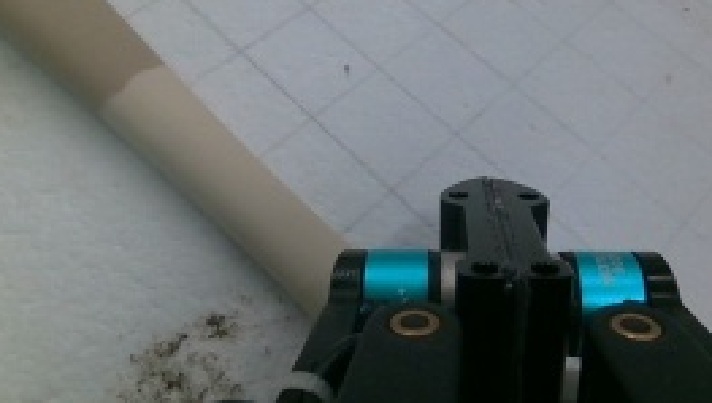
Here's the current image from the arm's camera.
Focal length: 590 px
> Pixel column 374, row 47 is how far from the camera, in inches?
5.3
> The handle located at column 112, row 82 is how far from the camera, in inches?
4.7
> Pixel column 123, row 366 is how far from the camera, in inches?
4.1
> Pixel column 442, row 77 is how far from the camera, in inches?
5.2
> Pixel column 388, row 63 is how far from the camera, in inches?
5.2
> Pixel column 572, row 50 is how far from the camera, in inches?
5.3
